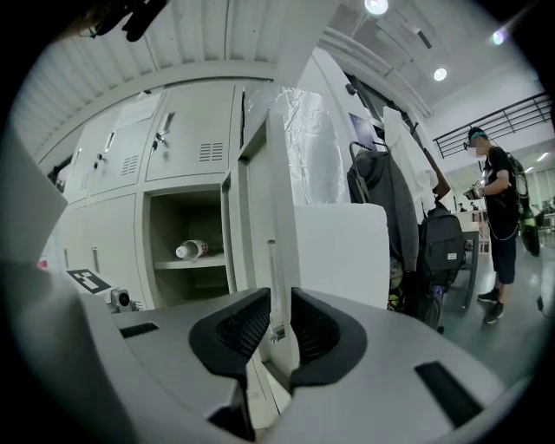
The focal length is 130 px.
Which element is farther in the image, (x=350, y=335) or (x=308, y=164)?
(x=308, y=164)

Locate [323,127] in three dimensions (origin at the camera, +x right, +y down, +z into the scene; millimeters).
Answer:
(208, -460, 534)

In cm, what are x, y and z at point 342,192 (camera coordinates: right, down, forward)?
(26.5, -13.3, 52.0)

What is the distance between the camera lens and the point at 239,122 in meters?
0.36

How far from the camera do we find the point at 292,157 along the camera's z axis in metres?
0.47

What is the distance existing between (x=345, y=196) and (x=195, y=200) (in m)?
0.62

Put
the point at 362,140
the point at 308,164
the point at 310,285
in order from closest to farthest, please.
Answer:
the point at 310,285 → the point at 308,164 → the point at 362,140

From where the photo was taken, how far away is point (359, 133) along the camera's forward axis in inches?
46.29

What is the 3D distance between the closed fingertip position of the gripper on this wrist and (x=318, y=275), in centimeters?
26.3

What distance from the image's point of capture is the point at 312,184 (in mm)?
482

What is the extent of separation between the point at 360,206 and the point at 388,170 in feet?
1.80

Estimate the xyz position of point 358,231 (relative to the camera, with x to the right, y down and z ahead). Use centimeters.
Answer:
(24.5, 2.7, 37.3)

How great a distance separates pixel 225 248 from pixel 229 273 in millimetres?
66

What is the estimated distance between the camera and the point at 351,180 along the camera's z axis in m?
0.86

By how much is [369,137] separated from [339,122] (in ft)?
1.54

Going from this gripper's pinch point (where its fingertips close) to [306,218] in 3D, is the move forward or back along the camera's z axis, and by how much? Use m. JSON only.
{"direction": "forward", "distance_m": 0.221}

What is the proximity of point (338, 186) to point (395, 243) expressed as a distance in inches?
19.27

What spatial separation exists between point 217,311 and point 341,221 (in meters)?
0.37

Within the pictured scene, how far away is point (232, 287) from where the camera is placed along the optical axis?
30.6cm

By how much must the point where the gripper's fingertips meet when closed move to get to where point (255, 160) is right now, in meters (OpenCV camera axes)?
(-0.030, -0.147, 0.079)

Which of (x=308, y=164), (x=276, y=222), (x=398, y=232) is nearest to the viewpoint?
(x=276, y=222)

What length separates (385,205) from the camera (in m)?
0.66

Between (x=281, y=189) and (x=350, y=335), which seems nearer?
(x=350, y=335)

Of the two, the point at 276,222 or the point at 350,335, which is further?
the point at 276,222

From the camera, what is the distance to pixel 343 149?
1.04 metres

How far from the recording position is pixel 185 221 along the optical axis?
58.6 cm

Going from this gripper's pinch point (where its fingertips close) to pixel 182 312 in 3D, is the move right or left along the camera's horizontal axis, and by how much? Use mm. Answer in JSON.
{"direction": "left", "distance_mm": 45}
